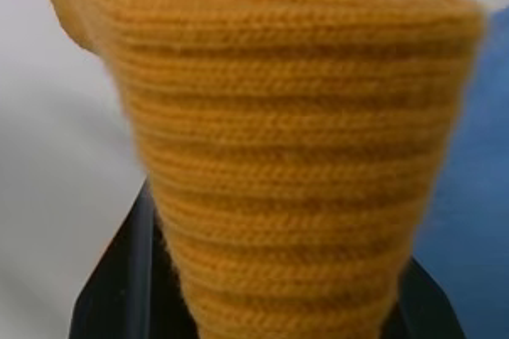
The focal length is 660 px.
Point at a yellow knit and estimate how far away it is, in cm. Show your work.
Location: (290, 174)
Endpoints: (152, 191), (470, 70)
Apparent size = √((470 - 152)² + (191 - 70)²) = 340 px
Physical size ≈ 2.9 cm
Distance from the camera = focal length · physical size / apparent size = 660 · 2.9 / 340 = 5.6 cm
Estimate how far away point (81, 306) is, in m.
0.067
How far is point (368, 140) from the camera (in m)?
0.052
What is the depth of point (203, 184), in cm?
5.3
